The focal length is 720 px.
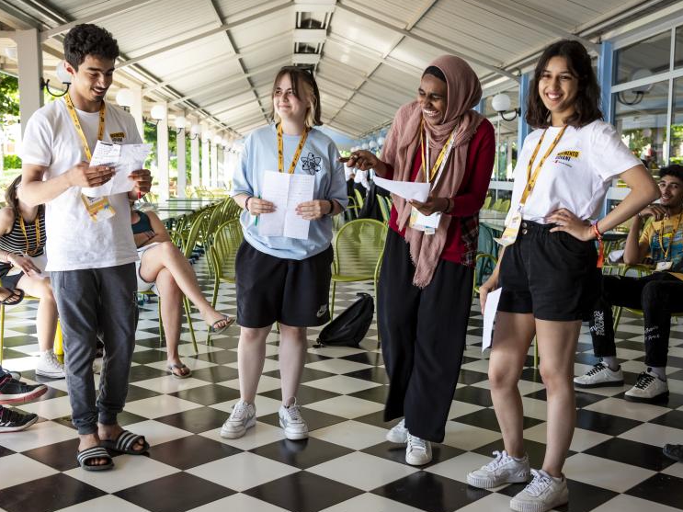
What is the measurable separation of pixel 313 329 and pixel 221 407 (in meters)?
2.01

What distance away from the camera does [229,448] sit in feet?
9.87

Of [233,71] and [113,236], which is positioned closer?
[113,236]

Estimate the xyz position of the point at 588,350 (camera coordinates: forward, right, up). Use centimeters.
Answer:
(495, 167, -64)

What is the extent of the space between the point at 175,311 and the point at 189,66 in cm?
1018

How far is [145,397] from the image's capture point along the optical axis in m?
3.72

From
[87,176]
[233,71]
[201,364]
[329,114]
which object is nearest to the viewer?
[87,176]

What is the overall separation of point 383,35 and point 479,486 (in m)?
11.3

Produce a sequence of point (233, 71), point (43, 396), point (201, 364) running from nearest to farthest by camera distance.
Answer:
1. point (43, 396)
2. point (201, 364)
3. point (233, 71)

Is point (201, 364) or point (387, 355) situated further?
point (201, 364)

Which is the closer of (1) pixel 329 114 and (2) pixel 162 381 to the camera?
(2) pixel 162 381

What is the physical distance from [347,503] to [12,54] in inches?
299

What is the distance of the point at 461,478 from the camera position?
2.74 m

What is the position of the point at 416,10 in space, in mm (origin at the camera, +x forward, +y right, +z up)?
(10348, 1072, 3499)

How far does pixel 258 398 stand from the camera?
12.2 feet

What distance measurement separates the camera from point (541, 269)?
7.91ft

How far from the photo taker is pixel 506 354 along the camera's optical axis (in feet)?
8.44

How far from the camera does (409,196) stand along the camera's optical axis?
8.34 feet

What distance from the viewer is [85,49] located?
8.36ft

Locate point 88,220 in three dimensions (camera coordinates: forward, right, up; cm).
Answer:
(266, -94, 13)

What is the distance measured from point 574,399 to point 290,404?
125cm

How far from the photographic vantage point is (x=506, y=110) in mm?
10439

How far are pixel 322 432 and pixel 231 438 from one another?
16.1 inches
